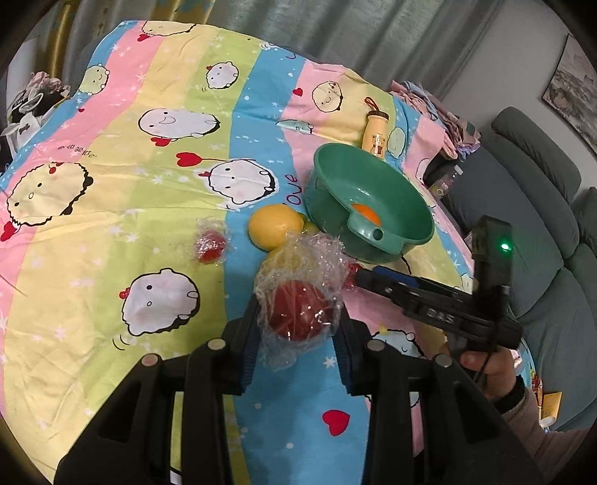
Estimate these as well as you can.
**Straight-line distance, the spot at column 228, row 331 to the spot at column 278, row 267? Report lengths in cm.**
~4.3 centimetres

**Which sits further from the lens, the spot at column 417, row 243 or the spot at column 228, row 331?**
the spot at column 417, row 243

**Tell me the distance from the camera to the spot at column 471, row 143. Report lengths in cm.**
The depth is 67.3 centimetres.

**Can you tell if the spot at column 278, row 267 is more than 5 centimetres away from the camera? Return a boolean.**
True

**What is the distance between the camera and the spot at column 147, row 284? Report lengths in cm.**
It's roughly 17.0 centimetres from the lens.

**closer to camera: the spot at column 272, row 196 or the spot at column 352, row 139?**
Pretty sure it's the spot at column 272, row 196.

